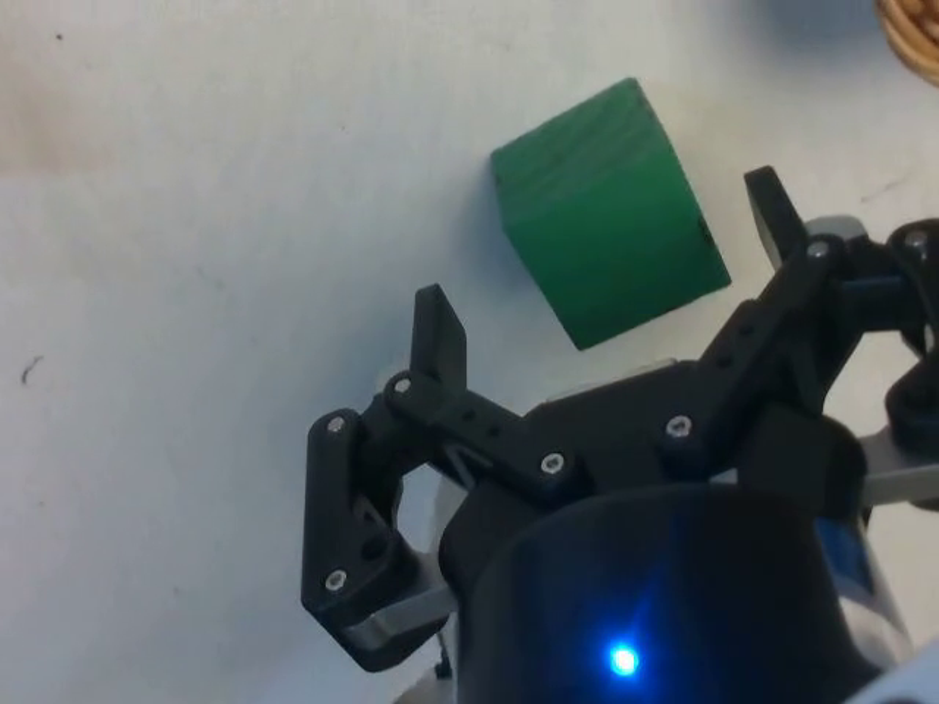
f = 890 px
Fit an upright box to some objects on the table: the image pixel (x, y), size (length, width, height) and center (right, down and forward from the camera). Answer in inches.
1. green wooden block: [597, 203]; [1.9, 1.8, 2.1]; [1.6, -1.7, 10.4] in

